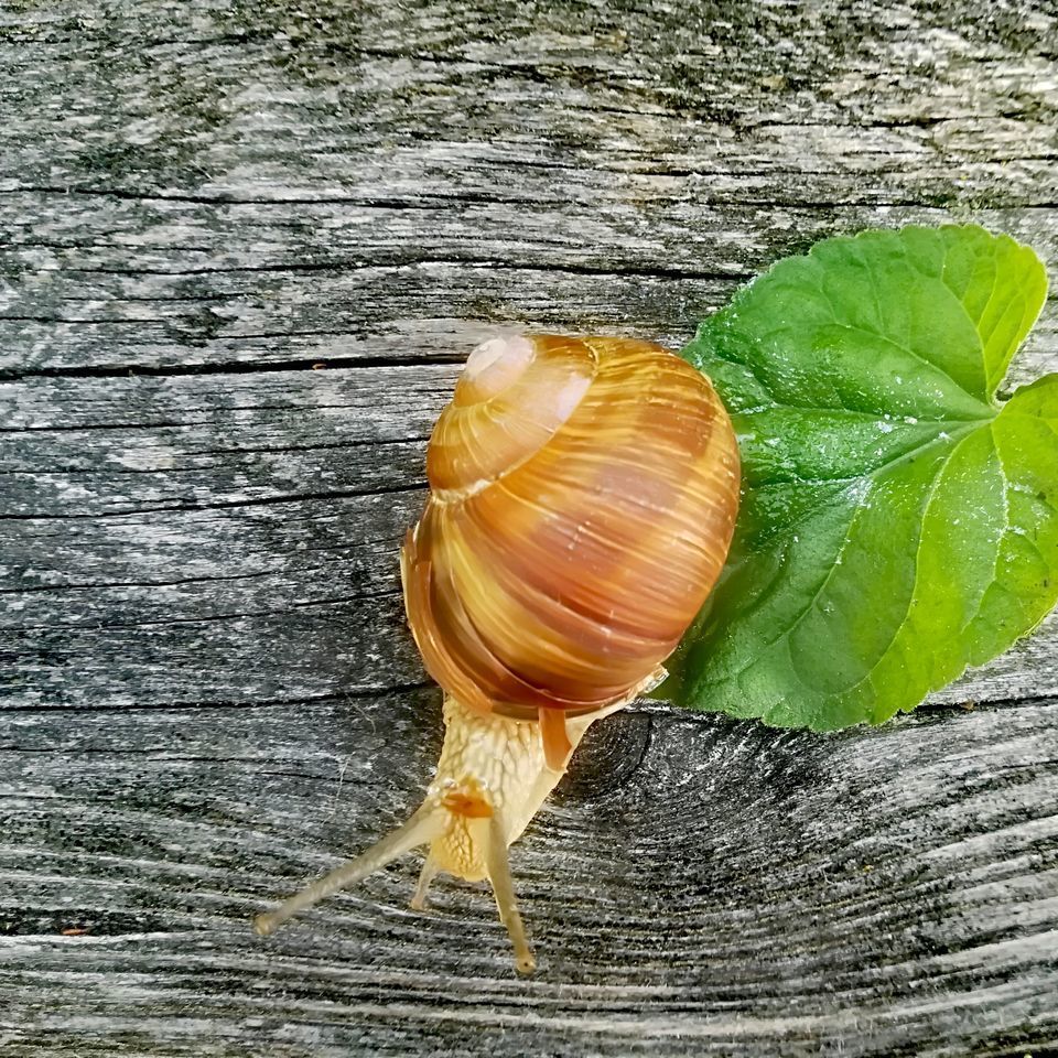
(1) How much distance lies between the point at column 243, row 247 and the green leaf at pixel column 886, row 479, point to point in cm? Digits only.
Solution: 7.0
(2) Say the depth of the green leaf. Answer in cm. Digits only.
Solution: 13.1
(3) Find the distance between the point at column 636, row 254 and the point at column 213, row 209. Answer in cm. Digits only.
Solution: 4.3
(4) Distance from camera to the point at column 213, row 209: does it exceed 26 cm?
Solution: nope
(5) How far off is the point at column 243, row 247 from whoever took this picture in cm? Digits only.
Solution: 13.8
